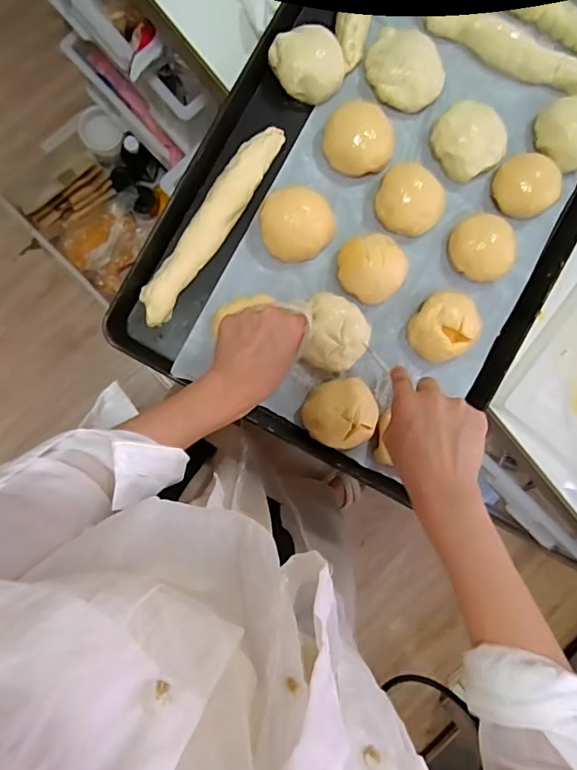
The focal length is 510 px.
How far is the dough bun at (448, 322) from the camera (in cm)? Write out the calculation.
Edges: (406, 327), (482, 327)
Real size ≈ 8.2 cm
Size in pixels = 482 - 406 = 76 px
Depth = focal length · real size / size in pixels = 510 · 8.2 / 76 = 55.0 cm
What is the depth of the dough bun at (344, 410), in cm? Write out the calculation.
Edges: (299, 414), (379, 414)
Real size ≈ 8.5 cm
Size in pixels = 379 - 299 = 80 px
Depth = focal length · real size / size in pixels = 510 · 8.5 / 80 = 54.2 cm
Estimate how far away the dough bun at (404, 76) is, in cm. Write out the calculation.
Edges: (404, 28), (404, 113)
Real size ≈ 9.0 cm
Size in pixels = 113 - 28 = 85 px
Depth = focal length · real size / size in pixels = 510 · 9.0 / 85 = 54.0 cm
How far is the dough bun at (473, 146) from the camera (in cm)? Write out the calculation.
Edges: (435, 159), (501, 118)
Real size ≈ 8.3 cm
Size in pixels = √((501 - 435)² + (159 - 118)²) = 78 px
Depth = focal length · real size / size in pixels = 510 · 8.3 / 78 = 54.3 cm
